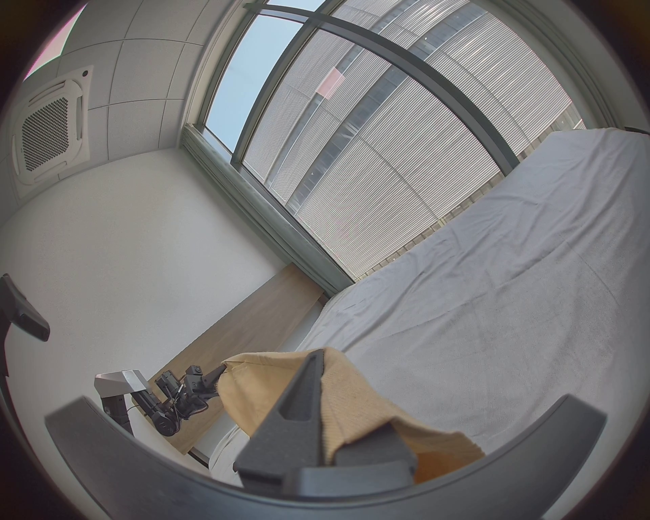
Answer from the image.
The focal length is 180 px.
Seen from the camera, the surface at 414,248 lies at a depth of 0.957 metres.
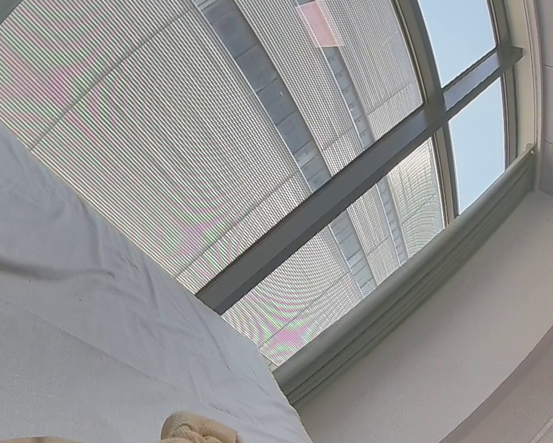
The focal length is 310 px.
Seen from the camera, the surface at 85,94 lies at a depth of 0.937 metres.
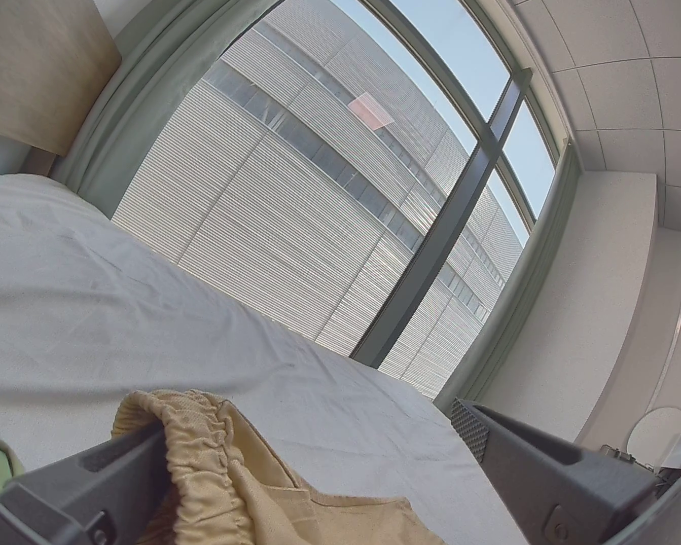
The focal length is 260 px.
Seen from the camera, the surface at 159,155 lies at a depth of 0.812 metres.
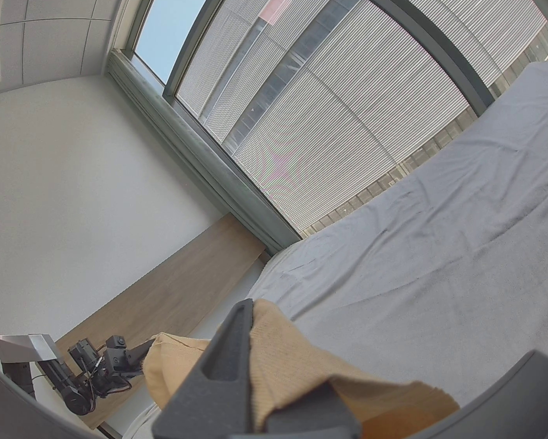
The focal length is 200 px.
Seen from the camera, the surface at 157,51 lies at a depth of 1.300 metres.
